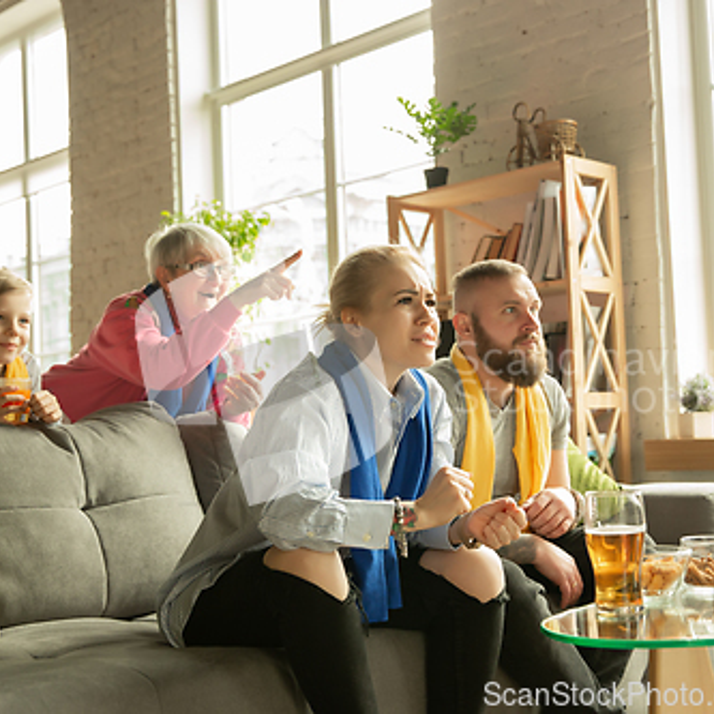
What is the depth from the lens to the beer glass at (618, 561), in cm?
131.4
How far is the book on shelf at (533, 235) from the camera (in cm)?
334.0
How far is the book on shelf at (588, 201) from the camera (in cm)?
328.5
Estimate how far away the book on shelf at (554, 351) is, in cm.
331.8
